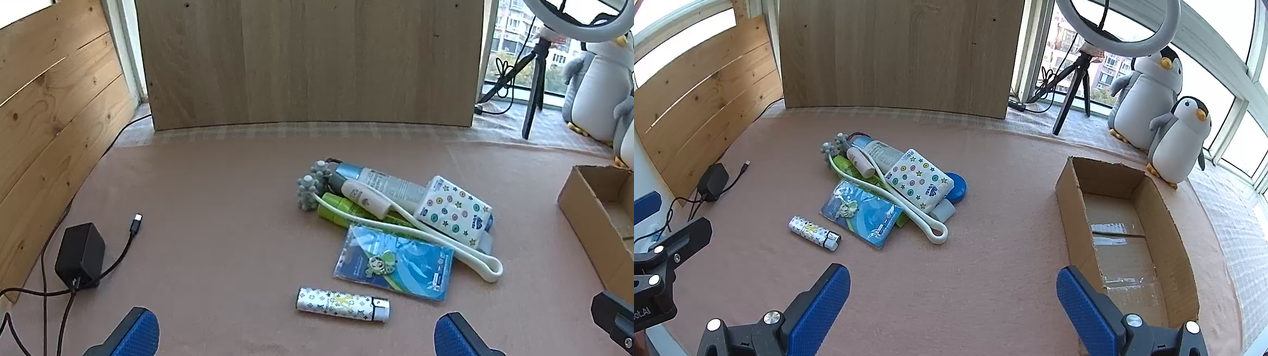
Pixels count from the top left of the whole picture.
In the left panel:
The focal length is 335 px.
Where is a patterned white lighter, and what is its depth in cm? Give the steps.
Position in the image: (342, 304)
Edge pixels: (296, 298), (389, 311)
Size in pixels = sqrt((389 - 296)^2 + (311 - 298)^2) = 94 px
Physical size ≈ 8.1 cm
Distance = focal length * physical size / size in pixels = 335 * 8.1 / 94 = 28.9 cm
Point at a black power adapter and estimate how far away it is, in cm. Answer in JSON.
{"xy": [80, 256], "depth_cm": 28.3}
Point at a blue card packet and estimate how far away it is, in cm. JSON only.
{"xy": [396, 264], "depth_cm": 30.2}
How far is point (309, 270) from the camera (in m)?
0.315
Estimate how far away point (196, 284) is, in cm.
30.7
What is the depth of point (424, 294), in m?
0.281
